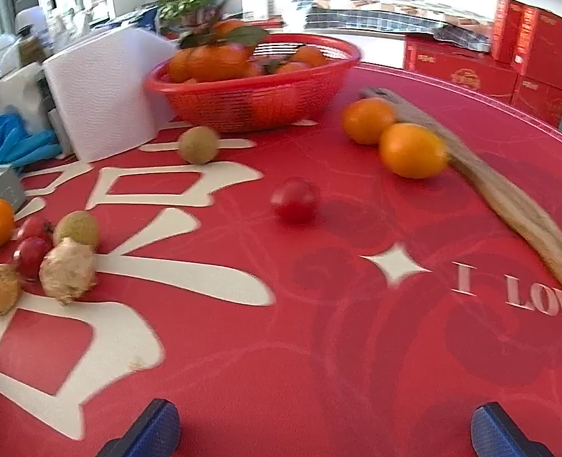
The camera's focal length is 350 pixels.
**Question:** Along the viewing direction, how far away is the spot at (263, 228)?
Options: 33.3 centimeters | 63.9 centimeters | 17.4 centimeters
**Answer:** 17.4 centimeters

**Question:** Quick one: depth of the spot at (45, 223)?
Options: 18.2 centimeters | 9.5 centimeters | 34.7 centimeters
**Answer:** 18.2 centimeters

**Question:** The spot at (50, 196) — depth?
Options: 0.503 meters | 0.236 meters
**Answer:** 0.236 meters

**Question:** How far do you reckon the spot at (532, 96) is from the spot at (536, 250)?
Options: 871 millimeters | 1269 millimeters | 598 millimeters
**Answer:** 1269 millimeters

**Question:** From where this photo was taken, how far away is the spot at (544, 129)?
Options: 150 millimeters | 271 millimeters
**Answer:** 271 millimeters

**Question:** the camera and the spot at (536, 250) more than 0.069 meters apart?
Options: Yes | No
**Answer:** Yes

